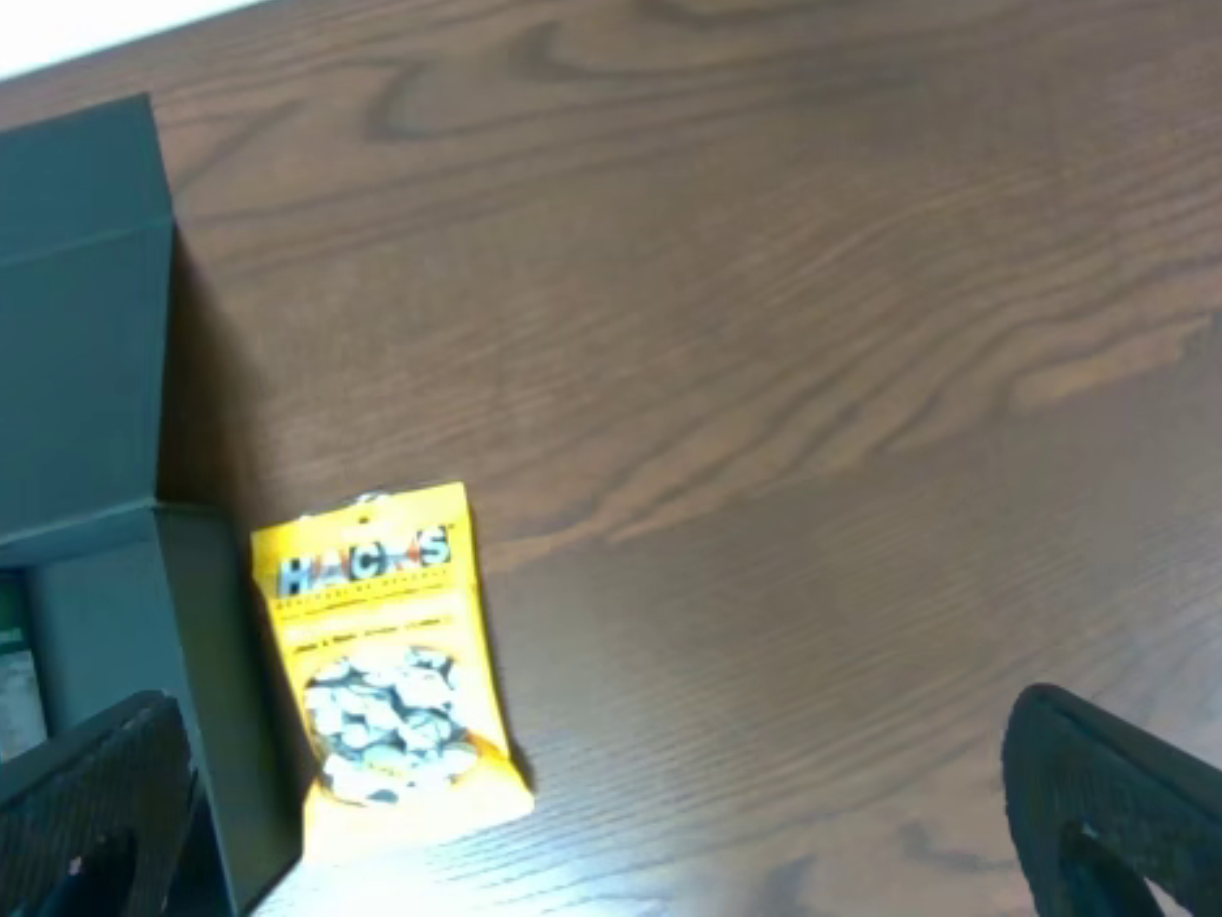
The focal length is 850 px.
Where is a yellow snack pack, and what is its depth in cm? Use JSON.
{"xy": [363, 569], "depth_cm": 42.7}
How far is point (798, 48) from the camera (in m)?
0.471
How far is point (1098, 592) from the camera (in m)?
0.436
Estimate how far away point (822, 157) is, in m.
0.464
